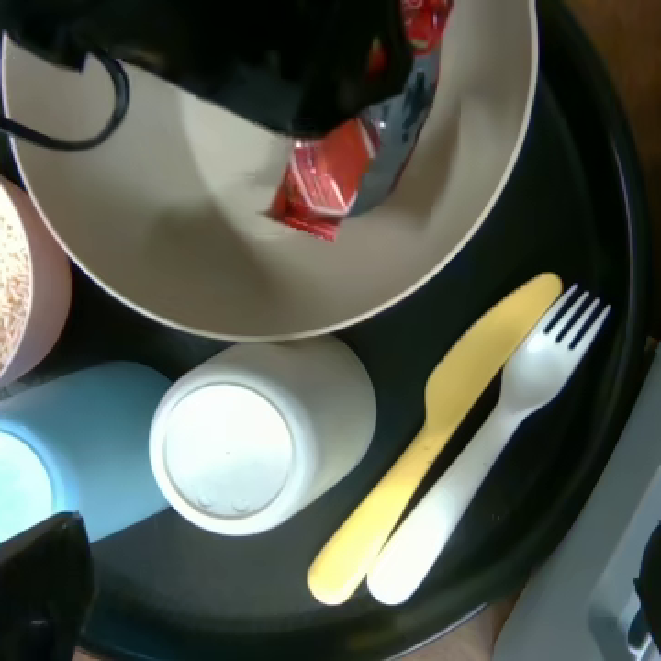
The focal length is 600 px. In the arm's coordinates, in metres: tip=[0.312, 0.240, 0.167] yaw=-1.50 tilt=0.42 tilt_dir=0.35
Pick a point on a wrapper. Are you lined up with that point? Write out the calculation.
Wrapper: at (335, 175)
Going straight down, the gripper lands at: (416, 398)
Gap right in the image ≈ -0.026 m
Gap up in the image ≈ 0.085 m
Image right, in the arm's axes = (cos(yaw), sin(yaw)) = (cos(-1.50), sin(-1.50)) = (0.071, -0.997)
Image up, in the arm's axes = (-sin(yaw), cos(yaw)) = (0.997, 0.071)
Move = gap right × image right + gap up × image up = -0.026 × (0.071, -0.997) + 0.085 × (0.997, 0.071) = (0.083, 0.032) m
New position = tip + move = (0.312, 0.240) + (0.083, 0.032) = (0.395, 0.272) m
Length of the move = √(0.083² + 0.032²) = 0.089 m
Lined up (within 0.02 m)? 0.089 ≥ 0.02, so no
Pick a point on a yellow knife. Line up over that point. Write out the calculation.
Yellow knife: at (426, 441)
Going straight down, the gripper lands at: (416, 398)
Gap right in the image ≈ 0.005 m
Gap up in the image ≈ -0.018 m
Image right, in the arm's axes = (cos(yaw), sin(yaw)) = (cos(-1.50), sin(-1.50)) = (0.071, -0.997)
Image up, in the arm's axes = (-sin(yaw), cos(yaw)) = (0.997, 0.071)
Move = gap right × image right + gap up × image up = 0.005 × (0.071, -0.997) + (-0.018) × (0.997, 0.071) = (-0.018, -0.006) m
New position = tip + move = (0.312, 0.240) + (-0.018, -0.006) = (0.294, 0.234) m
Length of the move = √((-0.018)² + (-0.006)²) = 0.019 m
Lined up already (within 0.02 m)? 0.019 < 0.02, so yes
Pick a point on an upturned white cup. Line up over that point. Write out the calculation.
Upturned white cup: at (226, 450)
Going straight down, the gripper lands at: (416, 398)
Gap right in the image ≈ -0.057 m
Gap up in the image ≈ -0.007 m
Image right, in the arm's axes = (cos(yaw), sin(yaw)) = (cos(-1.50), sin(-1.50)) = (0.071, -0.997)
Image up, in the arm's axes = (-sin(yaw), cos(yaw)) = (0.997, 0.071)
Move = gap right × image right + gap up × image up = -0.057 × (0.071, -0.997) + (-0.007) × (0.997, 0.071) = (-0.011, 0.056) m
New position = tip + move = (0.312, 0.240) + (-0.011, 0.056) = (0.301, 0.296) m
Length of the move = √((-0.011)² + 0.056²) = 0.057 m
Lined up already (within 0.02 m)? 0.057 ≥ 0.02, so no
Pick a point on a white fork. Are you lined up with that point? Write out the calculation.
White fork: at (500, 432)
Going straight down, the gripper lands at: (416, 398)
Gap right in the image ≈ 0.036 m
Gap up in the image ≈ -0.013 m
Image right, in the arm's axes = (cos(yaw), sin(yaw)) = (cos(-1.50), sin(-1.50)) = (0.071, -0.997)
Image up, in the arm's axes = (-sin(yaw), cos(yaw)) = (0.997, 0.071)
Move = gap right × image right + gap up × image up = 0.036 × (0.071, -0.997) + (-0.013) × (0.997, 0.071) = (-0.010, -0.037) m
New position = tip + move = (0.312, 0.240) + (-0.010, -0.037) = (0.302, 0.203) m
Length of the move = √((-0.010)² + (-0.037)²) = 0.038 m
Lined up (within 0.02 m)? 0.038 ≥ 0.02, so no
